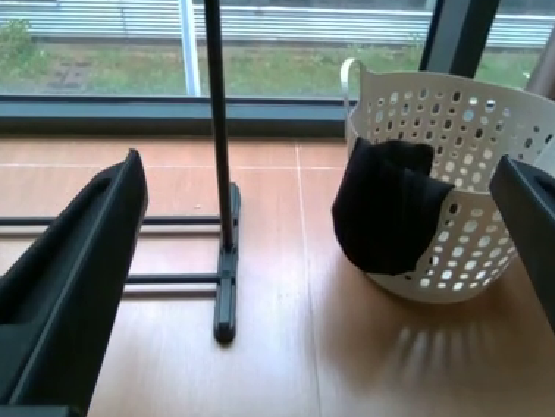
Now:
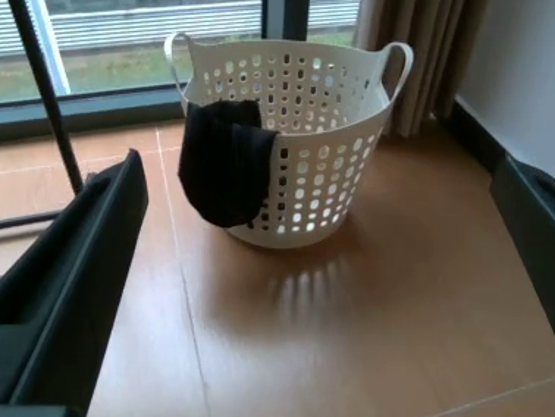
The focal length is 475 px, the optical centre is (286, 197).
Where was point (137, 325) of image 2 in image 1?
[260, 353]
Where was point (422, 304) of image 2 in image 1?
out of view
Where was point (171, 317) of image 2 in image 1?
[295, 352]
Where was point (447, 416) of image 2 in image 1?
out of view
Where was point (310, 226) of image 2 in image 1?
[458, 286]
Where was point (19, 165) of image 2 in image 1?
[163, 159]
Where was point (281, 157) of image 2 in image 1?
[449, 212]
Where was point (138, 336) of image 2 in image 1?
[260, 366]
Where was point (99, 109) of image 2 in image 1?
[245, 115]
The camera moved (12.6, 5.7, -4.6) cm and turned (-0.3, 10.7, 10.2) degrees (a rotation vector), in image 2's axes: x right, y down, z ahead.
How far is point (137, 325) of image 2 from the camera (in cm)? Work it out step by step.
Match in image 1: (260, 353)
Lens distortion: small
With the camera's turn undone = (260, 353) rotated by (0.3, -10.7, -10.2) degrees = (199, 364)
Parallax in x = 199 - 137 = 62 px
Pixels from centre = 199 - 286 = -87 px
Depth = (focal length * move right - pixels from centre * move ahead) / parallax = (475 * 12.6 - (-87) * (-4.6)) / 62 = (5985 - 400.2) / 62 = 5584.8 / 62 = 90.1 cm
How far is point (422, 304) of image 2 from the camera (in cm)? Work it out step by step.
Match in image 1: out of view, so can't triangulate
Depth by eye ≈ 96.6 cm
